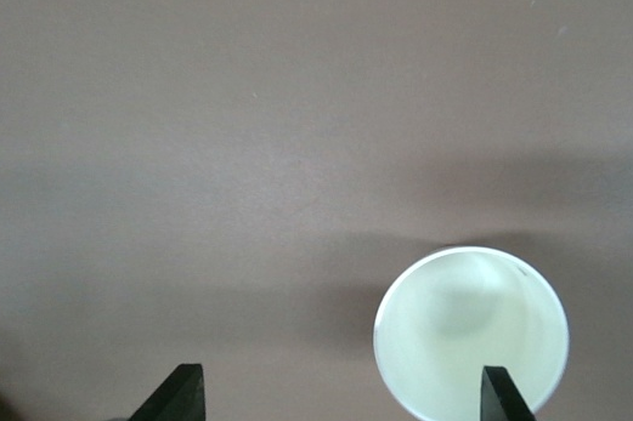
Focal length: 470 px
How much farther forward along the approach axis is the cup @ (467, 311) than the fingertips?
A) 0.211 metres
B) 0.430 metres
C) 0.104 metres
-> C)
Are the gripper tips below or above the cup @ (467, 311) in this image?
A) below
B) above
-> A)
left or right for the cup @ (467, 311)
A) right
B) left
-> A)
